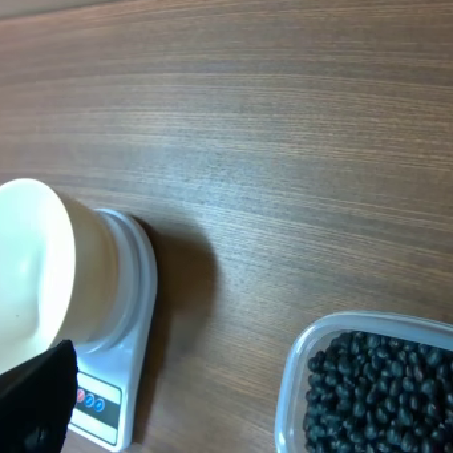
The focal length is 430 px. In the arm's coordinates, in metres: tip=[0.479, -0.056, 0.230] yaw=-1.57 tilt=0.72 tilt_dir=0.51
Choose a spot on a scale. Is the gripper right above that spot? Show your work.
Scale: at (125, 287)
Where the gripper would land: (404, 324)
Error right in the image ≈ -0.249 m
Error up in the image ≈ 0.020 m
Image right, in the arm's axes = (cos(yaw), sin(yaw)) = (cos(-1.57), sin(-1.57)) = (0.001, -1.000)
Image up, in the arm's axes = (-sin(yaw), cos(yaw)) = (1.000, 0.001)
Move = error right · image right + error up · image up = -0.249 · (0.001, -1.000) + 0.020 · (1.000, 0.001) = (0.020, 0.249) m
New position = tip + move = (0.479, -0.056) + (0.020, 0.249) = (0.499, 0.193) m
Distance to move = √(0.020² + 0.249²) = 0.250 m
Lined up (within 0.02 m)? 0.250 ≥ 0.02, so no
